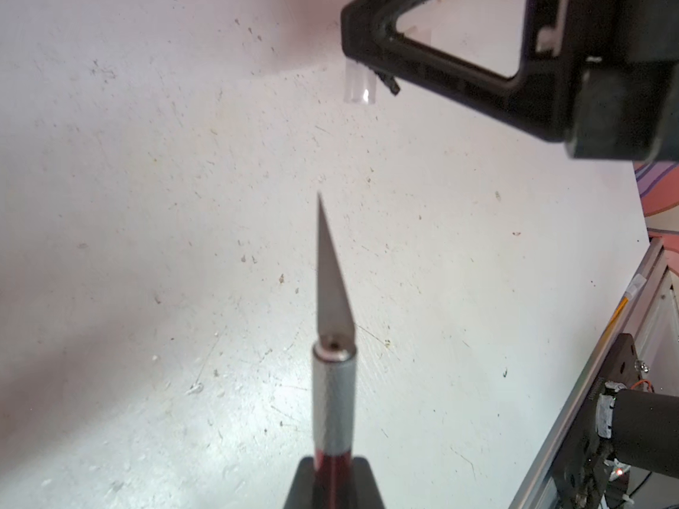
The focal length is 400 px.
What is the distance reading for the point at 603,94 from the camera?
0.316 feet

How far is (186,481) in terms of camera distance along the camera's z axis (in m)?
0.147

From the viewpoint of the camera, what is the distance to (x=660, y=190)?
21.15 inches

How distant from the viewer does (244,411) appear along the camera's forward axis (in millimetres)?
164

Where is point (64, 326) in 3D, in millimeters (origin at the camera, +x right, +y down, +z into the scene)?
(-90, 22, 127)

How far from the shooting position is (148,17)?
0.151 metres

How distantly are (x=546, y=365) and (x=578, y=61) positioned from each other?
0.935 ft

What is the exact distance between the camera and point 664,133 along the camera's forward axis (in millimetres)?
90

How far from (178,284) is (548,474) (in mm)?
319

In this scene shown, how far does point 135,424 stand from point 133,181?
0.082 meters

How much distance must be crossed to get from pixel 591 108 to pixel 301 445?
0.161 m

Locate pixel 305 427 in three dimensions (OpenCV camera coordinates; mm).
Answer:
(-16, 75, 182)

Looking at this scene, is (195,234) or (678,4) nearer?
(678,4)

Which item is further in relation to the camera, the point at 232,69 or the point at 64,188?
the point at 232,69

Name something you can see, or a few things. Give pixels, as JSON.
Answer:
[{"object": "carving knife", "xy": [332, 389]}]

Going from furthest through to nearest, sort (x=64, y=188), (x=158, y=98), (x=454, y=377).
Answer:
(x=454, y=377), (x=158, y=98), (x=64, y=188)

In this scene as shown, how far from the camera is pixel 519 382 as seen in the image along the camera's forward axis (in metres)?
0.300

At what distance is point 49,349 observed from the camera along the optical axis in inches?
4.89
